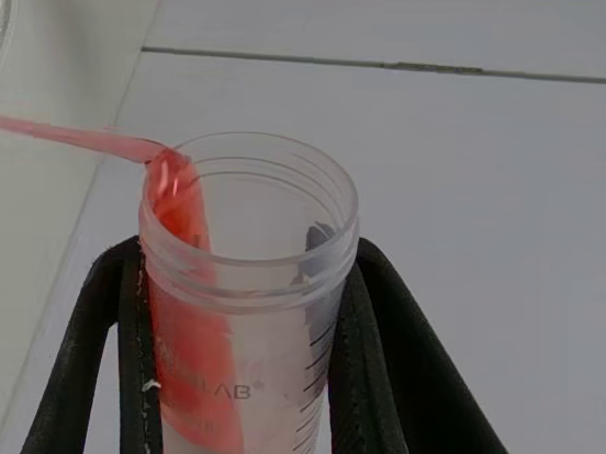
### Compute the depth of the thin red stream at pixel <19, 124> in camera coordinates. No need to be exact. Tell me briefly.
The thin red stream at pixel <19, 124> has a depth from the camera of 31 cm.

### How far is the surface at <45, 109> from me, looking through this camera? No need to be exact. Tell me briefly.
From the viewpoint of this photo, the surface at <45, 109> is 33 cm away.

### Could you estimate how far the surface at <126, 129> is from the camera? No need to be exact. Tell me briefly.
Relative to the camera, the surface at <126, 129> sits at a depth of 41 cm.

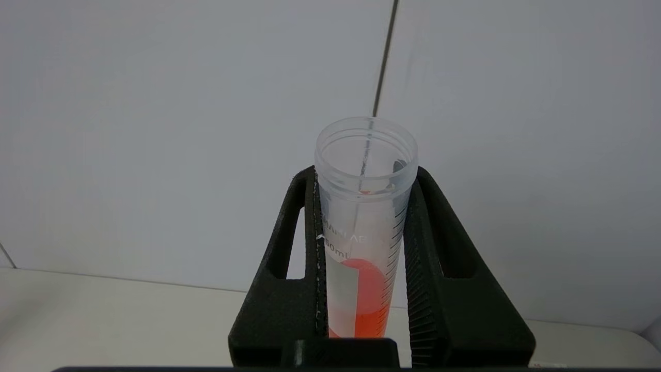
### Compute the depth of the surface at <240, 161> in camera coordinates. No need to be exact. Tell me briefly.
The surface at <240, 161> has a depth from the camera of 31 cm.

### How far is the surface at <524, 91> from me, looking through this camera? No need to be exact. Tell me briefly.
From the viewpoint of this photo, the surface at <524, 91> is 27 cm away.

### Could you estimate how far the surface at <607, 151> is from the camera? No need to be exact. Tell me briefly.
Relative to the camera, the surface at <607, 151> sits at a depth of 29 cm.

